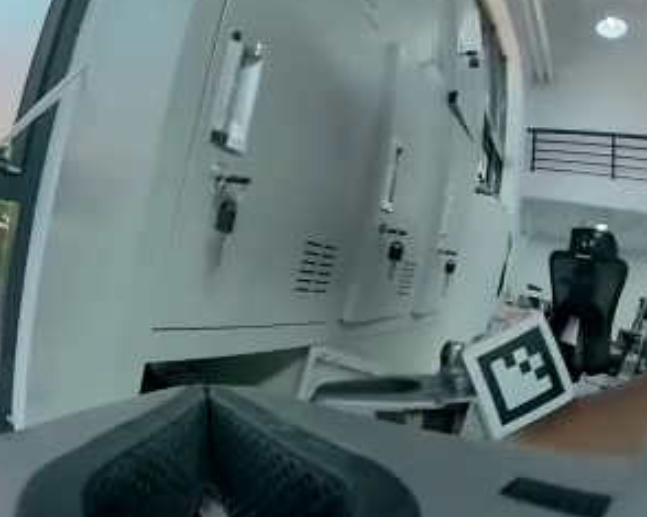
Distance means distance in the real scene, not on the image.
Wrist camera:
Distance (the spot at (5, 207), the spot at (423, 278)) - 1.070 metres.
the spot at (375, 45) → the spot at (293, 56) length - 0.194 metres.
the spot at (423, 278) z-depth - 0.763 metres.
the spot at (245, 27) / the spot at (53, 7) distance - 0.856 metres.
